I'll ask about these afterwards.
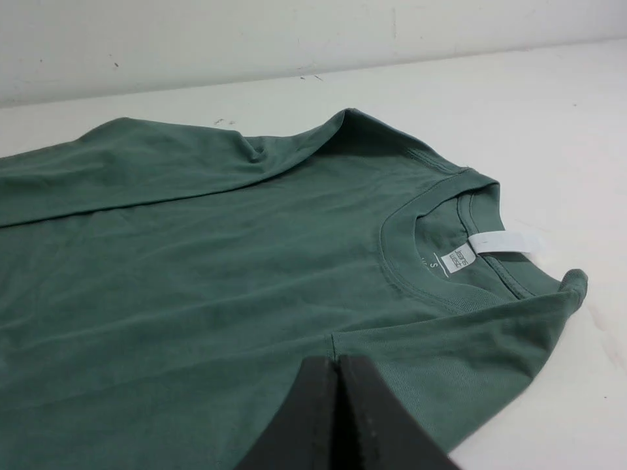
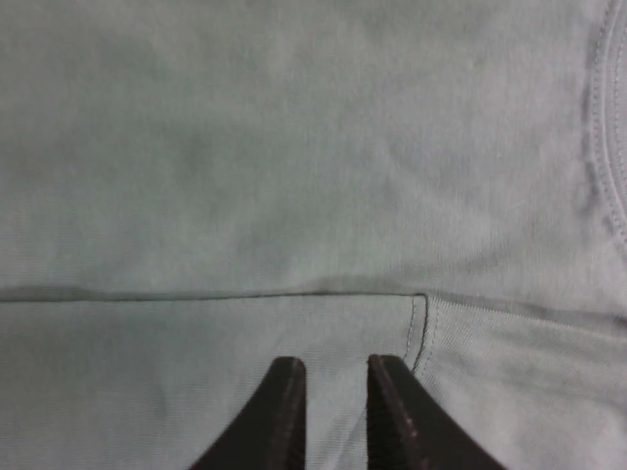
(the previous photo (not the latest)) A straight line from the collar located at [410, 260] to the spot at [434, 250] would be 20 mm long.
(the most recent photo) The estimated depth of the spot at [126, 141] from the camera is 161 mm.
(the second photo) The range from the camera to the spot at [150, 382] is 170 mm.
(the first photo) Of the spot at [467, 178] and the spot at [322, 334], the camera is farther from the spot at [467, 178].
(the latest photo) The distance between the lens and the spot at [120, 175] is 162 mm.
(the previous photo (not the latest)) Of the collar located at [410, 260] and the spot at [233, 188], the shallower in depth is the collar located at [410, 260].
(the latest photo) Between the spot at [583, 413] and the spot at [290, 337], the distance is 91 mm.
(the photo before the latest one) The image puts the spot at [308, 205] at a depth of 465 mm.
